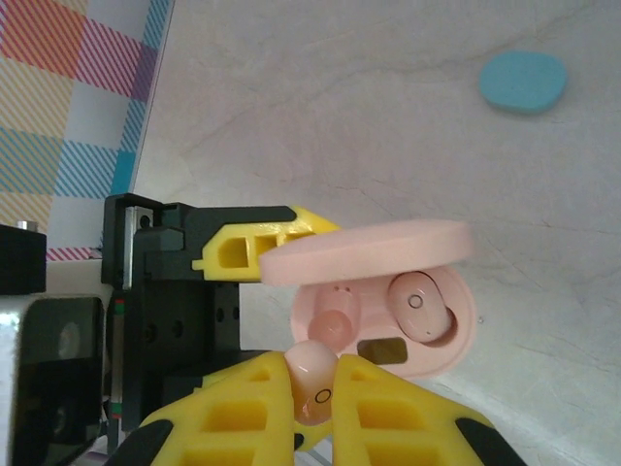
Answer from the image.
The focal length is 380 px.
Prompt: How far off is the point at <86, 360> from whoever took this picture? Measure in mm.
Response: 102 mm

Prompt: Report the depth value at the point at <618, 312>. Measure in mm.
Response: 273 mm

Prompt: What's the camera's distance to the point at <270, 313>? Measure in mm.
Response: 444 mm

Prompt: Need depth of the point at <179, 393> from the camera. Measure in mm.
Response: 128 mm

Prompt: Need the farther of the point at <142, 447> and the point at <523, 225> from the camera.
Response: the point at <523, 225>

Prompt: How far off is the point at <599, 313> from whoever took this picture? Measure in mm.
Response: 278 mm

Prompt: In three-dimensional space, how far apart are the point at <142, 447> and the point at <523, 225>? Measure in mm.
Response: 321 mm

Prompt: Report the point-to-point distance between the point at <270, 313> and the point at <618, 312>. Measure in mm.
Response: 319 mm

